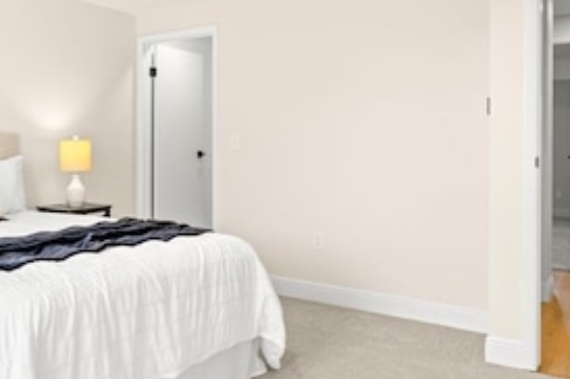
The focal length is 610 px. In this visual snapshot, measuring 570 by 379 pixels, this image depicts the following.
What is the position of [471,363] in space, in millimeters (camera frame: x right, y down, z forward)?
(988, 957, 3743)

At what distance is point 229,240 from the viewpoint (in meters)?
3.08

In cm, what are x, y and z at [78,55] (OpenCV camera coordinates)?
(-181, -118, 503)

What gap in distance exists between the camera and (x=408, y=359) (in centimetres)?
375

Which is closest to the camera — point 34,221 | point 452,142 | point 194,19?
point 34,221

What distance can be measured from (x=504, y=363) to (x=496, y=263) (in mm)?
547

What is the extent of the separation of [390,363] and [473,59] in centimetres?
208

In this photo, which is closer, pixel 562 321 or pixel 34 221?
pixel 34 221

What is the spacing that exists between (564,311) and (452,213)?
1.28m

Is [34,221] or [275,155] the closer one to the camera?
[34,221]

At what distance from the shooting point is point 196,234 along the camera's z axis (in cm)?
312

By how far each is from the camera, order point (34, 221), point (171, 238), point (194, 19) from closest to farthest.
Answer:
1. point (171, 238)
2. point (34, 221)
3. point (194, 19)

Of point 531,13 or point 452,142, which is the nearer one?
point 531,13

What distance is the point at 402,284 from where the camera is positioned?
15.4 ft

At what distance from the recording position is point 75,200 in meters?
4.73

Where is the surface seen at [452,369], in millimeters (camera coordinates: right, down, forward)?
(862, 966, 3623)

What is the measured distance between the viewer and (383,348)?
3.91 m

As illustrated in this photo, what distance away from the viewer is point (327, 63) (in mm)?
4886

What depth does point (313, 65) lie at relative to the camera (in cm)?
494

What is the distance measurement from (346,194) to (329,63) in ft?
3.37

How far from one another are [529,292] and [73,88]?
3.67 m

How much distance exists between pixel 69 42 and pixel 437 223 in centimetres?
325

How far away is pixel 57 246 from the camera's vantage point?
2546 millimetres
